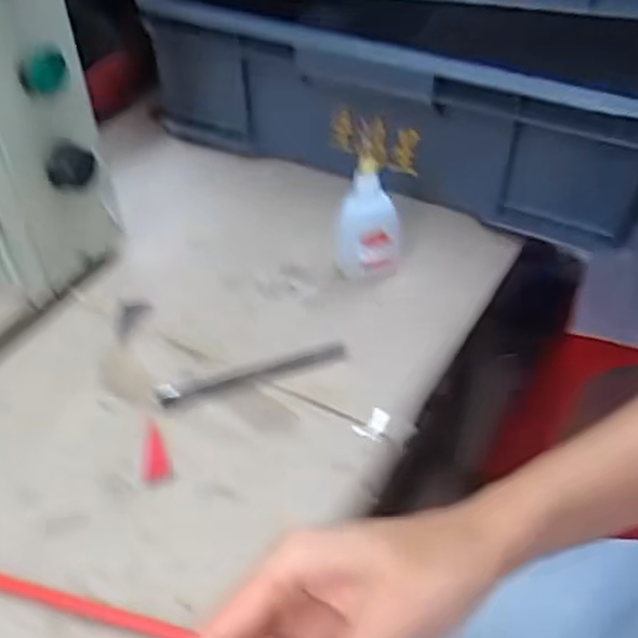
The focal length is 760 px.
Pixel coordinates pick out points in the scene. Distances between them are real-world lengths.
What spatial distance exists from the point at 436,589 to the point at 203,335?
0.285 m

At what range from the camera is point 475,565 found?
11.14 inches

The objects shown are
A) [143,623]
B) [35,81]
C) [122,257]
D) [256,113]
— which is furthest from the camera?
[256,113]

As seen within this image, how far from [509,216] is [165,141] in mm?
316

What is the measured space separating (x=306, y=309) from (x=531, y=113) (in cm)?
19.5

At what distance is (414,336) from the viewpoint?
1.706 feet

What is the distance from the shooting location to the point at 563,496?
31.6 centimetres

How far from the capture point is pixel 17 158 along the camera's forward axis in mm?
482

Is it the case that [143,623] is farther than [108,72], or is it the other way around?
[108,72]

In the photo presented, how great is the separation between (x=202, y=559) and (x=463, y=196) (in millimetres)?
400

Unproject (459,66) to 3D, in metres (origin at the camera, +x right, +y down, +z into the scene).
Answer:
(0.091, -0.165, 0.522)

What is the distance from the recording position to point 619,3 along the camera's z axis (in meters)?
0.554

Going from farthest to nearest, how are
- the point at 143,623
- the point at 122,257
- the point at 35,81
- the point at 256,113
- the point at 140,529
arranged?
the point at 256,113 > the point at 122,257 > the point at 35,81 > the point at 140,529 > the point at 143,623

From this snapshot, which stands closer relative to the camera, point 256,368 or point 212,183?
point 256,368

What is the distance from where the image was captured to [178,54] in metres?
0.624

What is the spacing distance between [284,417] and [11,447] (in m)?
0.167

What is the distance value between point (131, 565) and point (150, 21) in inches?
17.35

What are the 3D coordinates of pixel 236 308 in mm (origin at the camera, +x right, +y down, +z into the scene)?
(-59, -7, 536)

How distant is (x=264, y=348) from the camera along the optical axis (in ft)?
1.648

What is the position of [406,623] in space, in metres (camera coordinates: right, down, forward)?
(0.030, 0.106, 0.262)

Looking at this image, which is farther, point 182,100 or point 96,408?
point 182,100

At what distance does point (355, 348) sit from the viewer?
50.8 cm

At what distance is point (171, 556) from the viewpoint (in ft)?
1.307
